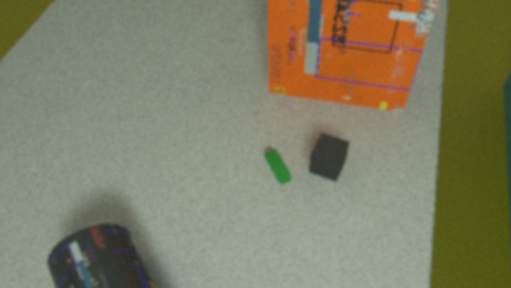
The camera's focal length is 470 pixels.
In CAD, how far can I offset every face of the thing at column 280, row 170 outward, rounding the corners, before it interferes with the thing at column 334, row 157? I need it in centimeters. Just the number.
1.9
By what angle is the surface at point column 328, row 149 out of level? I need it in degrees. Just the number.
1
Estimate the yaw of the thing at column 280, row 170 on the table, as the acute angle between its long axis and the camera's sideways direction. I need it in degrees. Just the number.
67
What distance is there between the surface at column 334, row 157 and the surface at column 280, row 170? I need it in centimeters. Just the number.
5.4
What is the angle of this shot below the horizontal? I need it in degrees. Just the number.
49
